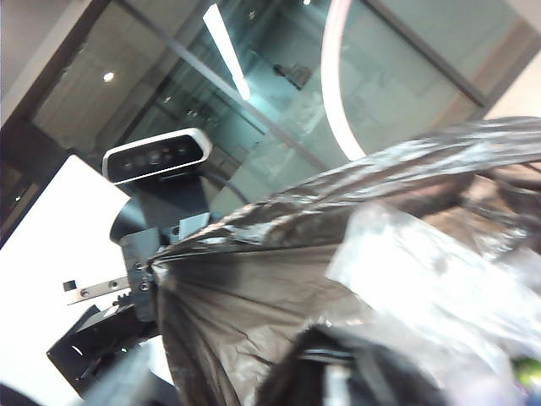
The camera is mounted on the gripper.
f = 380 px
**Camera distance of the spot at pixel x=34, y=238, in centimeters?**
around 112.9 cm

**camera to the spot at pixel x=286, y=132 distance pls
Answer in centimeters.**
around 288.0 cm

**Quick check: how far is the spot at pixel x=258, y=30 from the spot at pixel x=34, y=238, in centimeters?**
around 229.2 cm

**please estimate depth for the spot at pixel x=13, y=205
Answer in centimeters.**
around 281.4 cm

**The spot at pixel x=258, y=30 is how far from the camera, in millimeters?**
around 2867 mm

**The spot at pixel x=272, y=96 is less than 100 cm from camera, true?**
no

